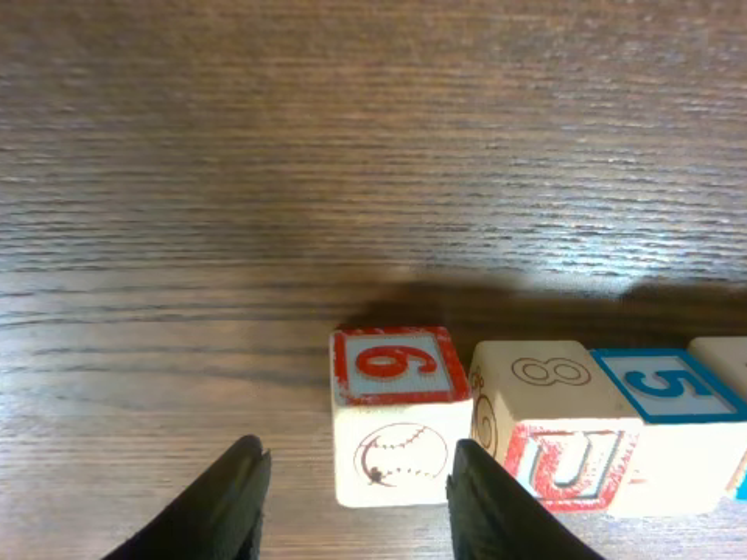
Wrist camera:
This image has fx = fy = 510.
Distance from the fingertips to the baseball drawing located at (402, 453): 17 millimeters.
